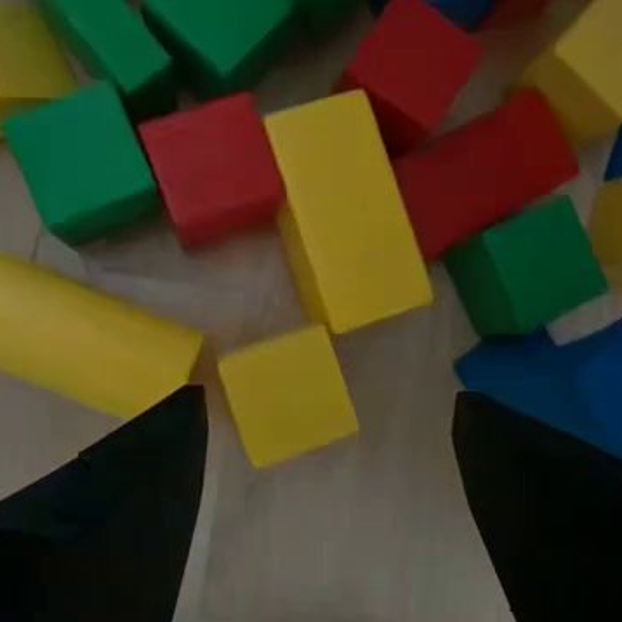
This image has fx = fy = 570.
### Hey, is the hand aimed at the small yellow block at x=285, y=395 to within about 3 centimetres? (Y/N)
Y

